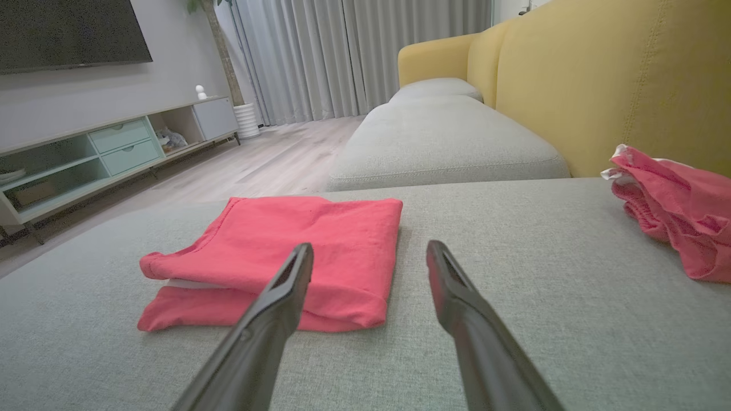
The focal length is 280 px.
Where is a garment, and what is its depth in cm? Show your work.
Pixel: (232, 261)
Edges: (140, 263), (394, 265)
Span in pixels = sqrt((394 - 140)^2 + (265 - 263)^2) = 254 px
True span ≈ 21.5 cm
Depth = focal length * true span / span in pixels = 280 * 21.5 / 254 = 23.7 cm
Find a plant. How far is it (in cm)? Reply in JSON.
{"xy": [219, 36], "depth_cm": 279.9}
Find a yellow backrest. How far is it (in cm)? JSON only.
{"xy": [615, 64], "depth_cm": 45.6}
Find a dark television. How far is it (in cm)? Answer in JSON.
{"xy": [64, 40], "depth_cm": 165.2}
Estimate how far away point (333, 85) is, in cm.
345.4
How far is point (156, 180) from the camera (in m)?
2.169
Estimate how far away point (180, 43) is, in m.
2.616
